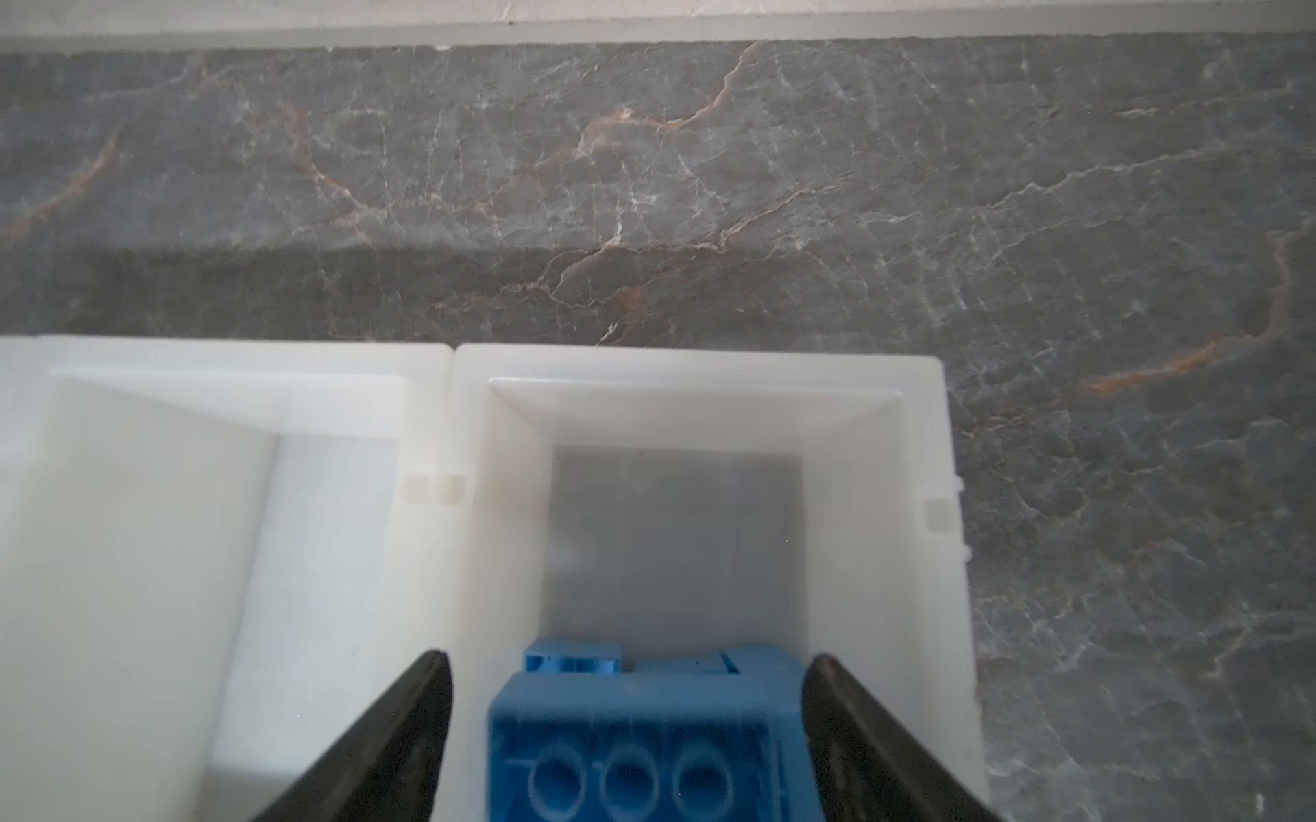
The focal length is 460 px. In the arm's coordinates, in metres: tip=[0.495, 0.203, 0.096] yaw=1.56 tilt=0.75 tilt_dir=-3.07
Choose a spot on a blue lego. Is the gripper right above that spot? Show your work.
Blue lego: pixel (674, 740)
Spot straight below the gripper: (642, 620)
Gap right in the picture ~ 0.010 m
Gap up in the picture ~ -0.015 m
Picture right, in the arm's axes = (cos(yaw), sin(yaw)) = (cos(1.56), sin(1.56)) = (0.011, 1.000)
Picture up, in the arm's axes = (-sin(yaw), cos(yaw)) = (-1.000, 0.011)
Move = gap right * picture right + gap up * picture up = 0.010 * (0.011, 1.000) + (-0.015) * (-1.000, 0.011) = (0.015, 0.010) m
Goal = tip + move = (0.495, 0.203) + (0.015, 0.010) = (0.510, 0.213) m
Length of the move = sqrt(0.015**2 + 0.010**2) = 0.018 m
Lined up (within 0.02 m)? 0.018 < 0.02, so yes
